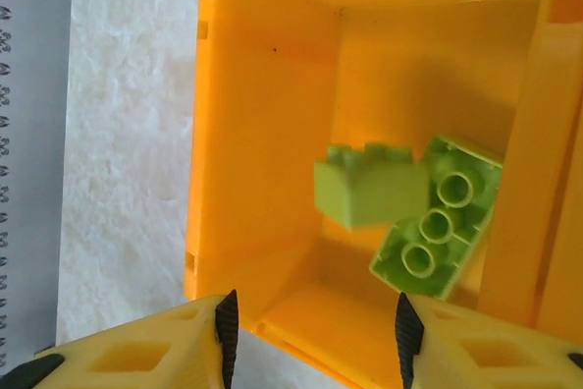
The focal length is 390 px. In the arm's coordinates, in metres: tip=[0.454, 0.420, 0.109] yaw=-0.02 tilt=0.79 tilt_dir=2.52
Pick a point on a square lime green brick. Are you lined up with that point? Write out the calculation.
Square lime green brick: pixel (374, 184)
Where the gripper would land if it went straight down: (431, 254)
Error right in the picture ≈ -0.010 m
Error up in the picture ≈ 0.029 m
Picture right, in the arm's axes = (cos(yaw), sin(yaw)) = (cos(-0.02), sin(-0.02)) = (1.000, -0.020)
Picture up, in the arm's axes = (-sin(yaw), cos(yaw)) = (0.020, 1.000)
Move = error right × picture right + error up × picture up = -0.010 × (1.000, -0.020) + 0.029 × (0.020, 1.000) = (-0.009, 0.029) m
Target = tip + move = (0.454, 0.420) + (-0.009, 0.029) = (0.445, 0.449) m
Length of the move = √((-0.009)² + 0.029²) = 0.030 m
Lined up (within 0.02 m)? 0.030 ≥ 0.02, so no
